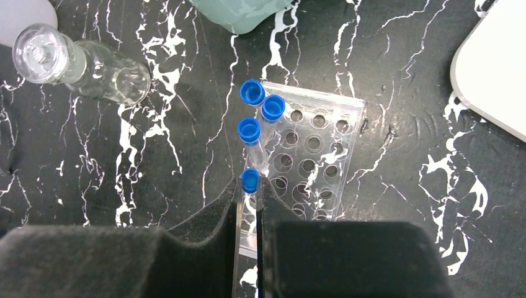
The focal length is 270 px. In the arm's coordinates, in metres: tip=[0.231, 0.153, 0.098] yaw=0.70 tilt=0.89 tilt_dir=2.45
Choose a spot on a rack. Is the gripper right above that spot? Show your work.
Rack: at (310, 149)
Going straight down, the gripper lands at: (249, 183)
Offset right in the picture: about 0.030 m
Offset up in the picture: about 0.019 m
Picture right, in the arm's axes = (cos(yaw), sin(yaw)) = (cos(0.70), sin(0.70)) = (0.765, 0.644)
Picture up, in the arm's axes = (-sin(yaw), cos(yaw)) = (-0.644, 0.765)
Move = offset right * picture right + offset up * picture up = 0.030 * (0.765, 0.644) + 0.019 * (-0.644, 0.765) = (0.011, 0.034) m
Target = tip + move = (0.231, 0.153) + (0.011, 0.034) = (0.242, 0.187) m
Distance to move = sqrt(0.011^2 + 0.034^2) = 0.036 m
Lined up (within 0.02 m)? 0.036 >= 0.02, so no
